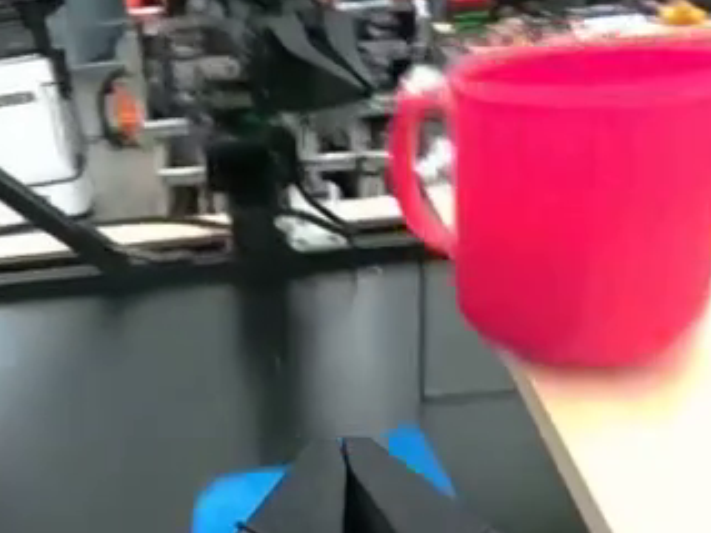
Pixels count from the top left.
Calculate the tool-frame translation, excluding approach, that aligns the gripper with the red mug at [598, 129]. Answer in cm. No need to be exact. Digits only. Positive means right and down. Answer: 7, -4
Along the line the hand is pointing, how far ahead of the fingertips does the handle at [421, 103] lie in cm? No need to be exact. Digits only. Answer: 19
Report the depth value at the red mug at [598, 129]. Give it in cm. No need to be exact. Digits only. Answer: 19
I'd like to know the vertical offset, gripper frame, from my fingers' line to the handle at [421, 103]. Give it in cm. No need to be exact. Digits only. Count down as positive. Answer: -5
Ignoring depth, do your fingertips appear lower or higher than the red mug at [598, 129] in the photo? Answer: lower
